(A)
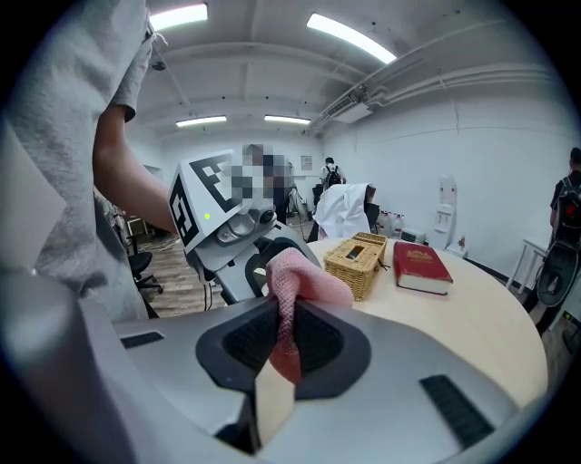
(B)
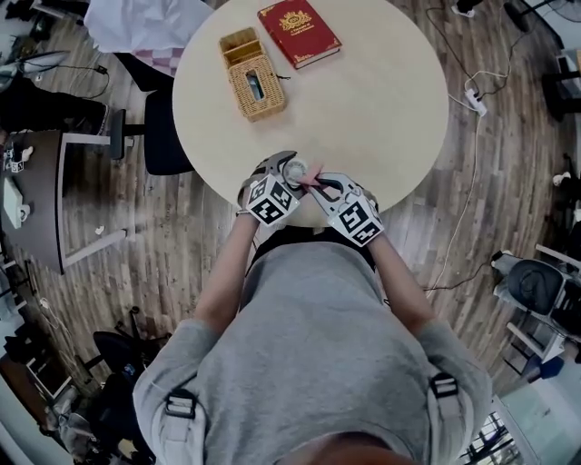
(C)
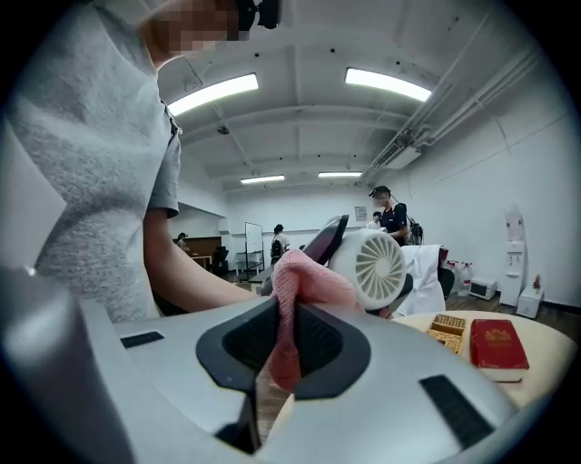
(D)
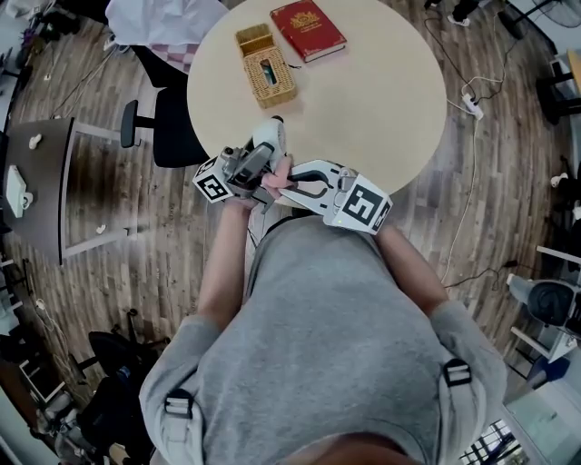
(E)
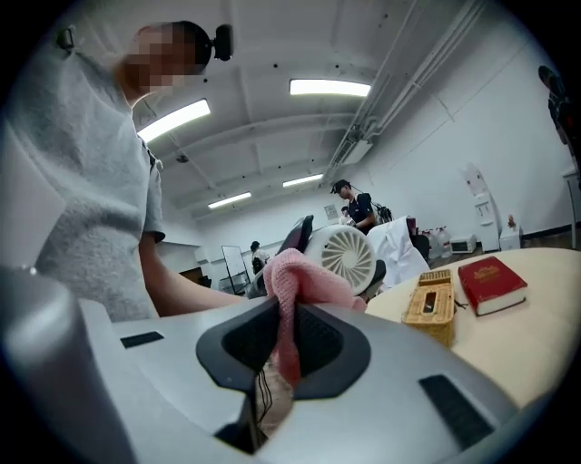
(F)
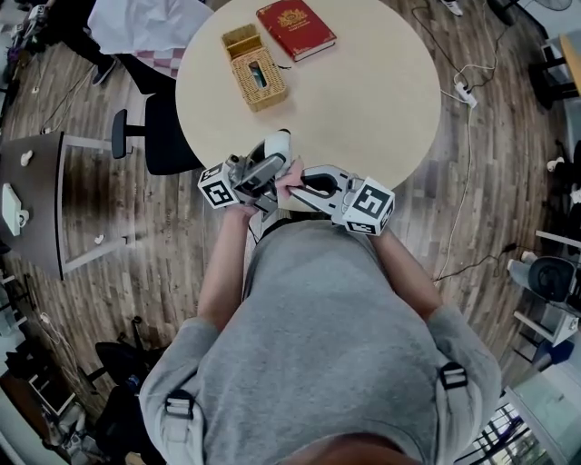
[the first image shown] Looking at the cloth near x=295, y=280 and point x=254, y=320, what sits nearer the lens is point x=254, y=320.
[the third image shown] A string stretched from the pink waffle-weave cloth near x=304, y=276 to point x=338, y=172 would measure 4.17 metres.
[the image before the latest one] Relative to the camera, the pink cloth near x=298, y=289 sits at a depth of 0.10 metres.
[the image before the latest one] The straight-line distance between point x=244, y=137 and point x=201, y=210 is 3.15 metres.
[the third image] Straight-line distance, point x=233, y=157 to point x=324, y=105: 2.51 metres.
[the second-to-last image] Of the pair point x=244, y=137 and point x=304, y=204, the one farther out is point x=304, y=204.
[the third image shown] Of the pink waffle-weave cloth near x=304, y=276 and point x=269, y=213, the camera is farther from point x=269, y=213.
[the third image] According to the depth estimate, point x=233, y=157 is 3.21 metres from the camera.
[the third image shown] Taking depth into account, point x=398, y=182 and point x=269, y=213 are 4.18 metres apart.
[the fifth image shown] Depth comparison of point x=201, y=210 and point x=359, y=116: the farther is point x=201, y=210.
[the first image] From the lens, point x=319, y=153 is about 4.75 metres away.
